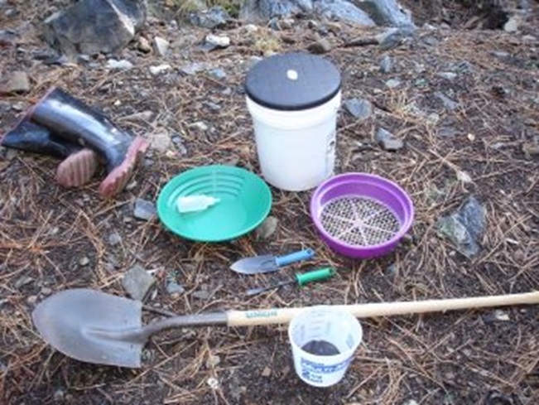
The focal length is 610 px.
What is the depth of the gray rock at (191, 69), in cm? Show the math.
Edge pixels: (179, 71), (206, 65)
Physical size ≈ 11.5 cm
Size in pixels = √((206 − 179)² + (71 − 65)²) = 28 px
Distance = focal length × physical size / size in pixels = 610 × 11.5 / 28 = 250.5 cm
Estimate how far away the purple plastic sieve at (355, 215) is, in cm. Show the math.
Edge pixels: (310, 213), (414, 213)
Physical size ≈ 33.8 cm
Size in pixels = 414 − 310 = 104 px
Distance = focal length × physical size / size in pixels = 610 × 33.8 / 104 = 198.2 cm
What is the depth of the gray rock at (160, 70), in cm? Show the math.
Edge pixels: (149, 71), (171, 67)
Physical size ≈ 9.3 cm
Size in pixels = √((171 − 149)² + (71 − 67)²) = 22 px
Distance = focal length × physical size / size in pixels = 610 × 9.3 / 22 = 257.9 cm
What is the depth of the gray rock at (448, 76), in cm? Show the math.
Edge pixels: (437, 74), (456, 76)
Physical size ≈ 8.0 cm
Size in pixels = √((456 − 437)² + (76 − 74)²) = 19 px
Distance = focal length × physical size / size in pixels = 610 × 8.0 / 19 = 256.8 cm
